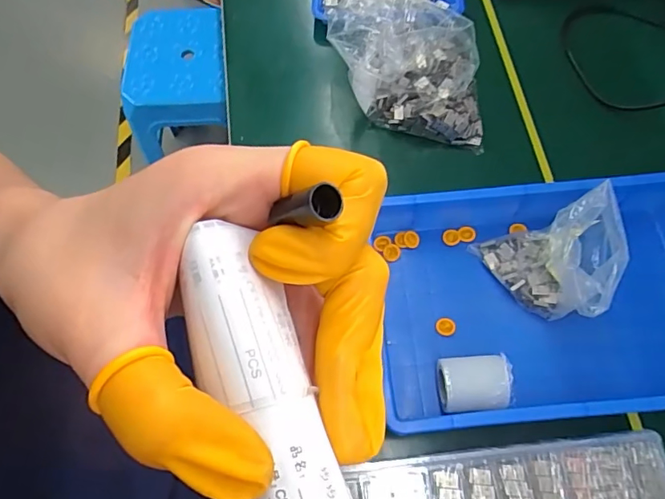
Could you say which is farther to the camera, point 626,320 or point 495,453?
point 626,320

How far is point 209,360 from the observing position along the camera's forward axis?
120mm

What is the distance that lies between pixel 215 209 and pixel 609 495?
0.438 meters

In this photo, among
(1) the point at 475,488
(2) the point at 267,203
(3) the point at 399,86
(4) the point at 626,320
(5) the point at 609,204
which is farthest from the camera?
(3) the point at 399,86

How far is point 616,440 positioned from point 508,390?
0.095 metres

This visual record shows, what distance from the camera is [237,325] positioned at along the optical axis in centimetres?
12.0

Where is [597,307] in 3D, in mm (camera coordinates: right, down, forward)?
(237, 52, 451)

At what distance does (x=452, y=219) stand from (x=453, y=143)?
116 mm

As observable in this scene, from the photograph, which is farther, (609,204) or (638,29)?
(638,29)

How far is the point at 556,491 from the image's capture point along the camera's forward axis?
1.363 ft

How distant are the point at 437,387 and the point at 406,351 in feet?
0.183

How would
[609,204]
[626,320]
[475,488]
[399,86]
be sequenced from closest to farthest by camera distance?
[475,488]
[609,204]
[626,320]
[399,86]

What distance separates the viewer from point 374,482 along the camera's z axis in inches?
16.69

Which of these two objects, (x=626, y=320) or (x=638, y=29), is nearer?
(x=626, y=320)

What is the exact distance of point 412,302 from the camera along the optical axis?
565 mm

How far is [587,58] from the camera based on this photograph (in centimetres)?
73.6

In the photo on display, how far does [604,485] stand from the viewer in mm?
414

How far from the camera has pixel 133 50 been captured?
122.7 cm

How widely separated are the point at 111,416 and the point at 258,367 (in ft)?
0.108

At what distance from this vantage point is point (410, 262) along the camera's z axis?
1.925 ft

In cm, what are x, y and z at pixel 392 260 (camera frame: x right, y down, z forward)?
(7.0, 1.3, 58.6)

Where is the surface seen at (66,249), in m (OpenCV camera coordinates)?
(-0.069, 0.000, 0.132)

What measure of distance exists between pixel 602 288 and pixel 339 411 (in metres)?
0.412
